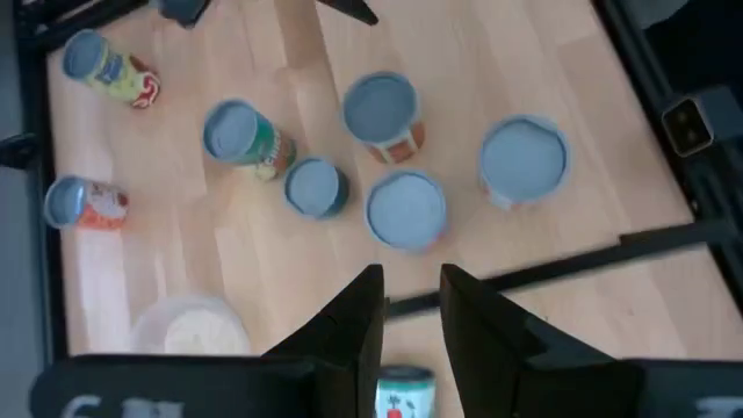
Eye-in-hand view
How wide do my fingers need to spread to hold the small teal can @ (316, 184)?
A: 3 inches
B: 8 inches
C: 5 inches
A: 3 inches

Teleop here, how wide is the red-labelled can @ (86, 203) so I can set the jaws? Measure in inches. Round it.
2 inches.

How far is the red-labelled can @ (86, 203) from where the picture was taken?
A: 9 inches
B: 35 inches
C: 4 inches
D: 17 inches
D: 17 inches

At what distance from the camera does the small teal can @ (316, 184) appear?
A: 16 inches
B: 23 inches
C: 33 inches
A: 16 inches

